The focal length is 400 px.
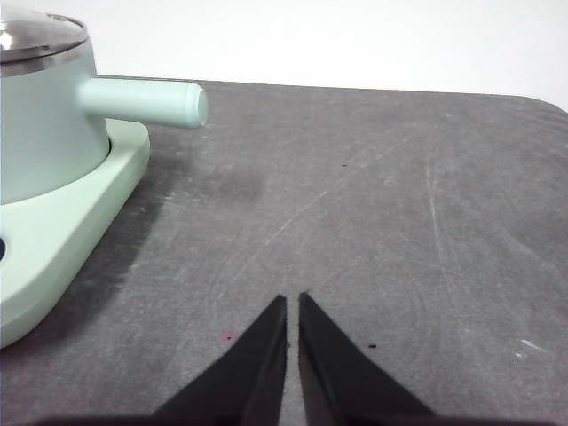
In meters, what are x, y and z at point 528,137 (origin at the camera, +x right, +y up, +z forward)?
(0.324, 0.102, 0.549)

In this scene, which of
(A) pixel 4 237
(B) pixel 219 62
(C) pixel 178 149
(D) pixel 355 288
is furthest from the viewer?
(B) pixel 219 62

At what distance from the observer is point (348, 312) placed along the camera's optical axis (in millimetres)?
274

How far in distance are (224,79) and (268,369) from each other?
67.9 cm

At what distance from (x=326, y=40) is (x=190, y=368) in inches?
22.83

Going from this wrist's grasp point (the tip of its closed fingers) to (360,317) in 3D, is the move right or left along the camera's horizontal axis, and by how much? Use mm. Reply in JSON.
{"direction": "right", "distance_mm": 46}

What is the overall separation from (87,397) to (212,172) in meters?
0.254

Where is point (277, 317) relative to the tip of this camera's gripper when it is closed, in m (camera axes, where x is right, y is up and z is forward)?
(-0.005, 0.002, -0.020)

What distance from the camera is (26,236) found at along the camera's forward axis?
0.780 feet

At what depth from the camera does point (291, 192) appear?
1.313 feet

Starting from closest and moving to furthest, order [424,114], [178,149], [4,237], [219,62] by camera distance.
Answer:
[4,237] → [178,149] → [424,114] → [219,62]

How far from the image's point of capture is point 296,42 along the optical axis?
0.664m

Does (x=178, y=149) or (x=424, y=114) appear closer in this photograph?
(x=178, y=149)

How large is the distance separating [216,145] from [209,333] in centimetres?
27.7

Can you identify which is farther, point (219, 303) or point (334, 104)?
point (334, 104)

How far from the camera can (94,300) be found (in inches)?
10.66

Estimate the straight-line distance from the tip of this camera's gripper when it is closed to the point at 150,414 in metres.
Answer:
0.138

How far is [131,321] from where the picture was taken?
0.258m

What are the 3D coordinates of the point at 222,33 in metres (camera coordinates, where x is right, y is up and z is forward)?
(-0.113, 0.294, 0.661)

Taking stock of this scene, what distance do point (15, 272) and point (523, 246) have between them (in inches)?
14.53

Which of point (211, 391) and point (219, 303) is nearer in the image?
point (211, 391)

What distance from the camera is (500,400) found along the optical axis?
22.5 centimetres

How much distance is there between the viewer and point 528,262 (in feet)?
1.075

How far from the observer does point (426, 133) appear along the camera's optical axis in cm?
54.4

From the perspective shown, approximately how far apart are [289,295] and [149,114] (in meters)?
0.159

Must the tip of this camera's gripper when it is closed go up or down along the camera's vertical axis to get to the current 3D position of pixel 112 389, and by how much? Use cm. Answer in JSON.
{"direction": "down", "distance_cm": 6.7}

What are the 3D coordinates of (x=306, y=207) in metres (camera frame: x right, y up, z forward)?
(0.015, 0.004, 0.380)
